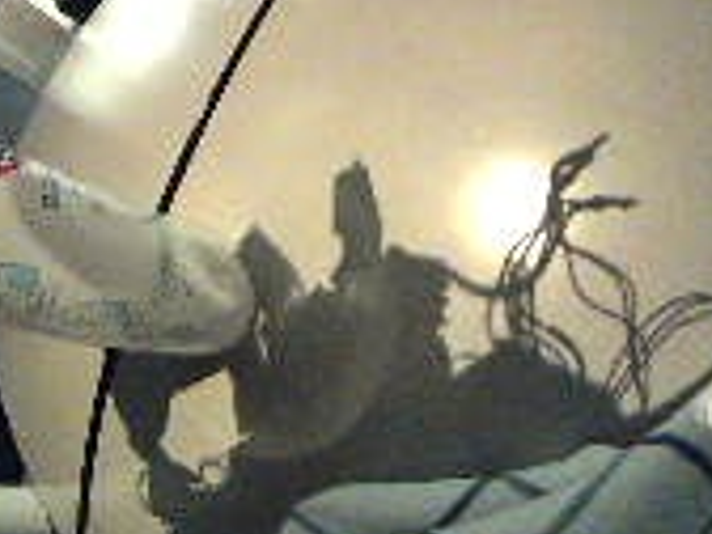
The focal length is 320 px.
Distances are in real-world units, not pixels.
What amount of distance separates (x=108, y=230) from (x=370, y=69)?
0.146 metres

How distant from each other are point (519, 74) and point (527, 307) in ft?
0.337

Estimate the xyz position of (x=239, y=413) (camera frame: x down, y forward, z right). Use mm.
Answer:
(71, 143, -52)

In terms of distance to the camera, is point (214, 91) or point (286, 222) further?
point (214, 91)

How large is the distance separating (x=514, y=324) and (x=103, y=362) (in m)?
0.249

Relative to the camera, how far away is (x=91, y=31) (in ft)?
1.564

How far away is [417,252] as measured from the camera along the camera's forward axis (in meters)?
0.126

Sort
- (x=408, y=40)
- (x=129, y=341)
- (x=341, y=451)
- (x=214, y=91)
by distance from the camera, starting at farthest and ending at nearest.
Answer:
(x=214, y=91) → (x=408, y=40) → (x=341, y=451) → (x=129, y=341)

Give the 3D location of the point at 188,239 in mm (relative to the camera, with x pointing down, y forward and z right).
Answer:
(-9, 123, -70)

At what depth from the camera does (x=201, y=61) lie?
0.682 feet

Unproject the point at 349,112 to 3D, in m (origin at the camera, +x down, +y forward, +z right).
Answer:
(-0.078, 0.149, -0.002)

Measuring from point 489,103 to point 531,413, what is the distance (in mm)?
124

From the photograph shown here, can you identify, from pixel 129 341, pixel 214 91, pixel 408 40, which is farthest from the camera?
pixel 214 91

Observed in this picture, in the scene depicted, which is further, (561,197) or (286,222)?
(286,222)

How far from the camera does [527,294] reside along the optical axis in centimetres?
10.8

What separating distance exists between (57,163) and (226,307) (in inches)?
17.11

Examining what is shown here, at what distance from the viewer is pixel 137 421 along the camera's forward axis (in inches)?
6.64

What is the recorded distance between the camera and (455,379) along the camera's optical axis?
0.112 m

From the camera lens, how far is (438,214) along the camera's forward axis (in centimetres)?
12.6

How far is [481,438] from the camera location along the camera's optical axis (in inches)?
4.13

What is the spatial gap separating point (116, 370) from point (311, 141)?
20.2 centimetres

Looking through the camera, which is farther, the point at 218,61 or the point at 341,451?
the point at 218,61

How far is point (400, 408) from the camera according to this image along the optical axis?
117 mm
